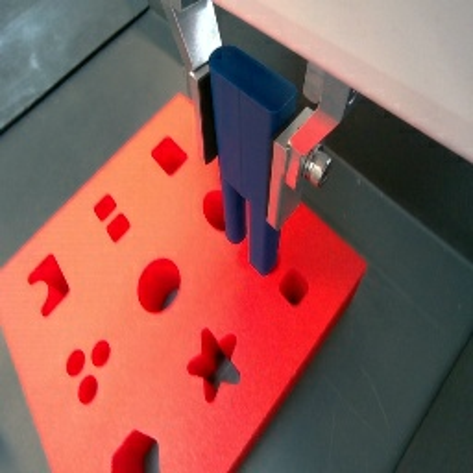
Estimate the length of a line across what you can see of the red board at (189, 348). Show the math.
Actual size ≈ 23.3 cm
Edges: (50, 222), (266, 418)
Size in pixels = √((266 − 50)² + (418 − 222)²) = 292 px
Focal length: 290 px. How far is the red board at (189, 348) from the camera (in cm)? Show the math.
Distance from the camera = focal length × actual size ÷ size in pixels = 290 × 23.3 ÷ 292 = 23.1 cm
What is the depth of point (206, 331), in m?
0.212
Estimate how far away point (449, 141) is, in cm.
6.3
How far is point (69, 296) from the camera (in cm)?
23.8
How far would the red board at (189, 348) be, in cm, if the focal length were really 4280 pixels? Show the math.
Distance from the camera = focal length × actual size ÷ size in pixels = 4280 × 23.3 ÷ 292 = 341.5 cm
